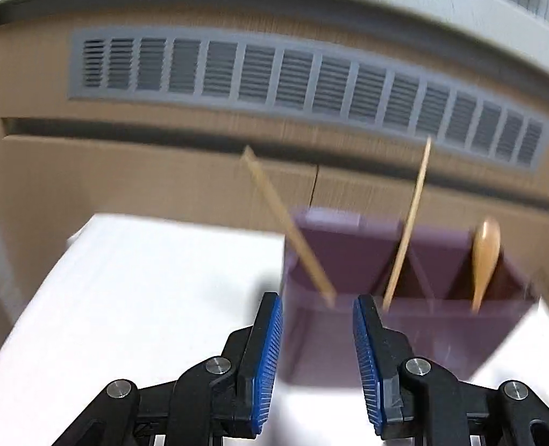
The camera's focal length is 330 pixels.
[request] The white table at x=142, y=292 — depth (mm)? Number only.
[reply] 290
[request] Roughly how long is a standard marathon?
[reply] A marathon is about 42.2 kilometres long.
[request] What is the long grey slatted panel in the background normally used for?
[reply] Letting air flow through
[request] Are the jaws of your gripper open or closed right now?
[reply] Open
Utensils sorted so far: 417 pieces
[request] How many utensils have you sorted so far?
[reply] I have sorted 417 pieces so far.
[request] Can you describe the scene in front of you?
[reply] A purple divided container stands on a white surface, with long wooden utensils sticking out of it. Behind it is a tan panel with a long grey slatted vent above. My black gripper fingers with blue pads are visible at the bottom.
